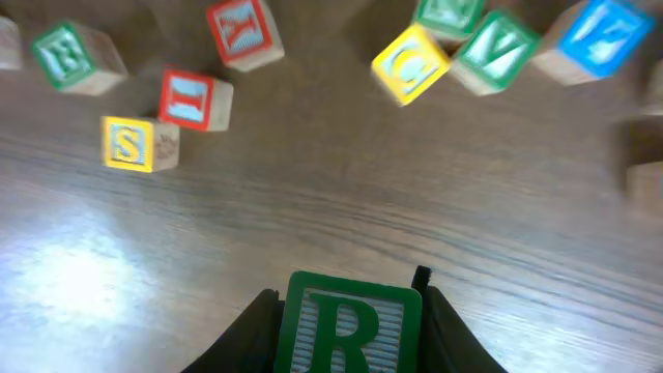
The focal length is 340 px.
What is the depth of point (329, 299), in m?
0.077
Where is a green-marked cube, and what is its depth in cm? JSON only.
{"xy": [350, 325], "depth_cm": 7.1}
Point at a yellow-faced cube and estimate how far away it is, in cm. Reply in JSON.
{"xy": [412, 62], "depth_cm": 18.0}
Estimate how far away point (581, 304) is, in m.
0.225
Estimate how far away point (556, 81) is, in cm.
20.2
